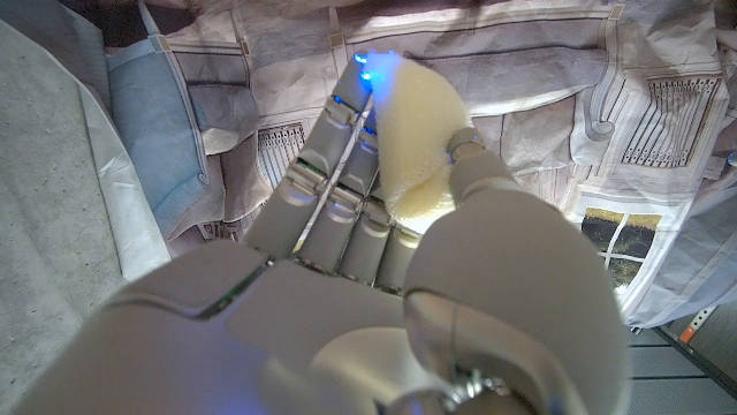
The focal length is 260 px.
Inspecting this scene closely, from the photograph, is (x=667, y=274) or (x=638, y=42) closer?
(x=638, y=42)

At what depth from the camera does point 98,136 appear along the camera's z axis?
1.705ft

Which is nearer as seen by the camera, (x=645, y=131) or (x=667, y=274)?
(x=645, y=131)

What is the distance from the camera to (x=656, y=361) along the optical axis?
1.627 m

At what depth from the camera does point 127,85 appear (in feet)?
1.682

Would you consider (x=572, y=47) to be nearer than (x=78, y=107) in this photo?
No

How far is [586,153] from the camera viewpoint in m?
0.652

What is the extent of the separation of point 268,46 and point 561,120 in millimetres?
680

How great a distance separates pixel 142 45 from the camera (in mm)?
504

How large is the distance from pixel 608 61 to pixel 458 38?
32.8cm

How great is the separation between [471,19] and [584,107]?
34.1 cm

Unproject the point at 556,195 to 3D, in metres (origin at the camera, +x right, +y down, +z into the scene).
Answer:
(0.499, -0.053, 0.696)

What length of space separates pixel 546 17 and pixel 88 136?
0.978 metres

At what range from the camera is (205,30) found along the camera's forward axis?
512mm

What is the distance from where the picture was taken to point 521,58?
1.854 ft

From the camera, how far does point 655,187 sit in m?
0.642

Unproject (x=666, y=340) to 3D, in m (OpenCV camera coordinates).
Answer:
(1.964, 0.768, 1.717)
